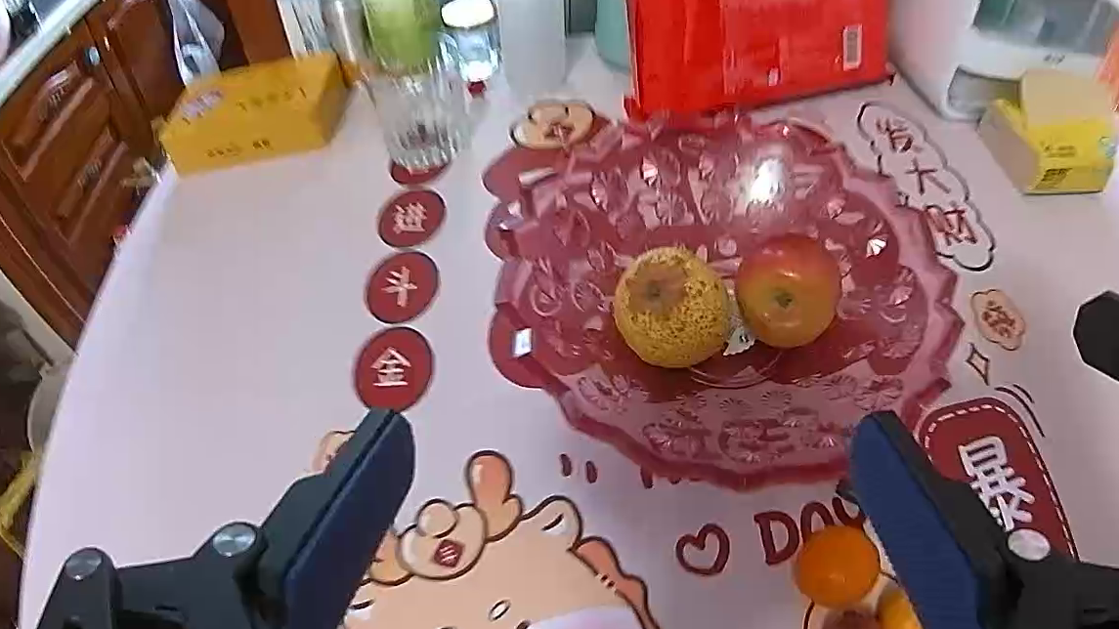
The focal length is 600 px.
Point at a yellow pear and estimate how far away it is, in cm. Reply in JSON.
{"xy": [670, 306], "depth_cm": 33.1}
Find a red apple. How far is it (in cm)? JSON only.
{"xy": [788, 289], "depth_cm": 34.6}
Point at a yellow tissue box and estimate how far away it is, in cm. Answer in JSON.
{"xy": [1054, 145], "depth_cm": 46.6}
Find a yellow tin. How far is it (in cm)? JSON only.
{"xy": [256, 110], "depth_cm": 46.8}
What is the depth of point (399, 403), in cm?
34.6
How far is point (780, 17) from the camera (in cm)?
48.5
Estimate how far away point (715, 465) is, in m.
0.263
